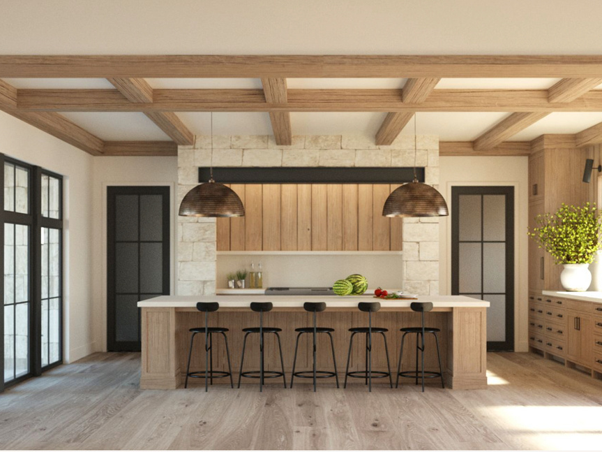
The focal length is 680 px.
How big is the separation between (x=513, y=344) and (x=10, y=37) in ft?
25.7

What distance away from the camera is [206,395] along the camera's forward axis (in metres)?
6.65

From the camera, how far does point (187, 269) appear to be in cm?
897

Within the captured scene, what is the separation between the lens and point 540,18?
441cm

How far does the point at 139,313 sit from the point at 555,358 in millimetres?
5681

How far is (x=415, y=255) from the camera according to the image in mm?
8932

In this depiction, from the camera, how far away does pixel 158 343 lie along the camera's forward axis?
22.9ft

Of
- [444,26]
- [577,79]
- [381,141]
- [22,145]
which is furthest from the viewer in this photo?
[381,141]

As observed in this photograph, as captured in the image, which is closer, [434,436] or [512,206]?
[434,436]

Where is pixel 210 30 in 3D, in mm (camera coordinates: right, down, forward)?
(-596, -1284, 4463)

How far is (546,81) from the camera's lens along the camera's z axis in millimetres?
6168

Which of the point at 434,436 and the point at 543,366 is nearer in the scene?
the point at 434,436

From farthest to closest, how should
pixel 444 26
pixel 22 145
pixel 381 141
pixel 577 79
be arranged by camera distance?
pixel 381 141, pixel 22 145, pixel 577 79, pixel 444 26

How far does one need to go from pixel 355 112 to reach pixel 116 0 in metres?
3.64

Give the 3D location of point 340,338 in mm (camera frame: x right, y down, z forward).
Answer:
(421, 1212, 7323)

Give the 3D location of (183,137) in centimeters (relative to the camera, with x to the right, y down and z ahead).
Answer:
(-146, -110, 843)

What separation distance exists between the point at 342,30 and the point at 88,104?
3068mm

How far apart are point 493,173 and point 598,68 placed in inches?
201

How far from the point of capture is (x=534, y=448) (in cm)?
475

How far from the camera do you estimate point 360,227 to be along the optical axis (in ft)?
31.9

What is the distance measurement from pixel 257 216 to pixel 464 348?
12.7 feet

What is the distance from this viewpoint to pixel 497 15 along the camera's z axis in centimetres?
439

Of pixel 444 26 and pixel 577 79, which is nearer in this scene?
pixel 444 26
